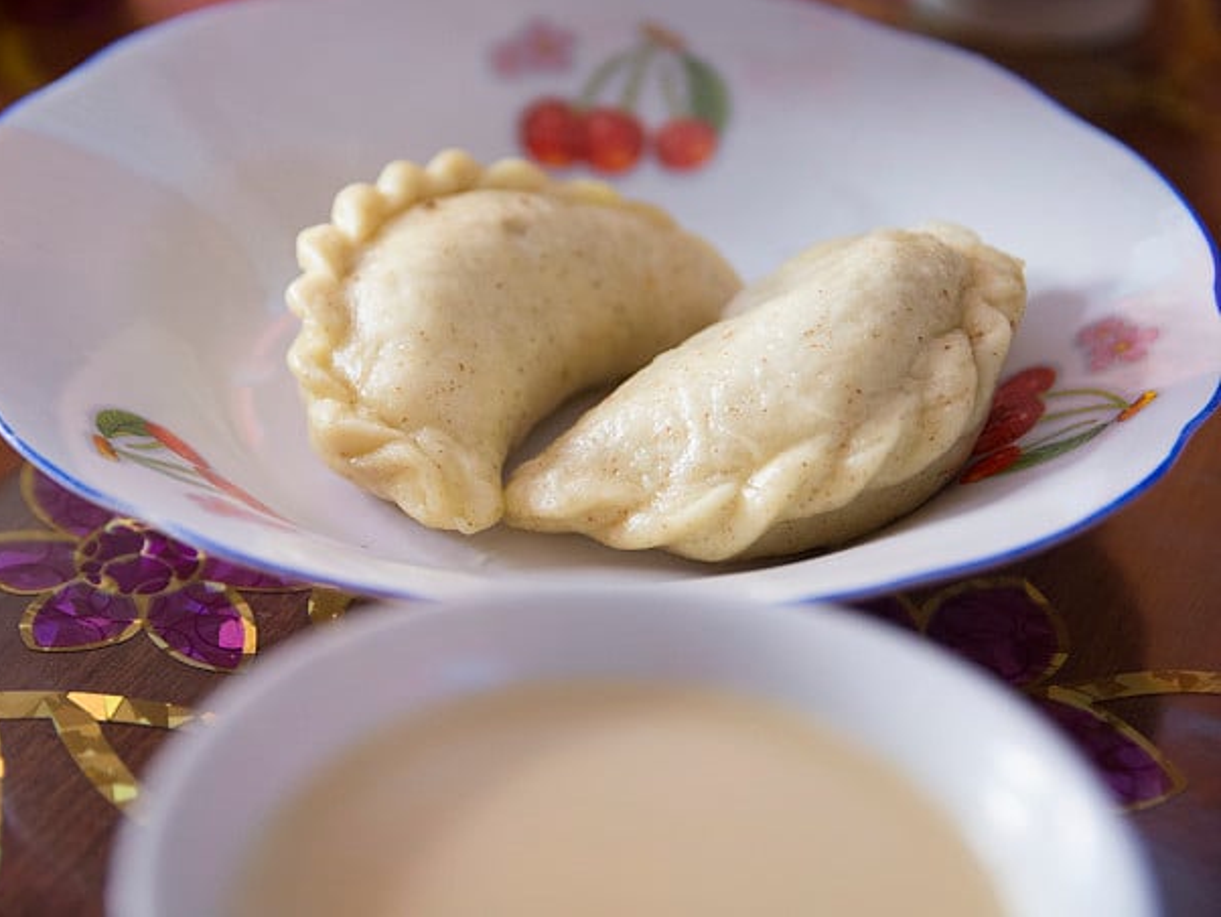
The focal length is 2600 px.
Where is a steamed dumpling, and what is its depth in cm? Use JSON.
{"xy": [794, 404], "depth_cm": 41.6}
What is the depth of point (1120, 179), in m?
0.48
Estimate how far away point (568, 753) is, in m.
0.33
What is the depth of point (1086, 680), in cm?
40.6
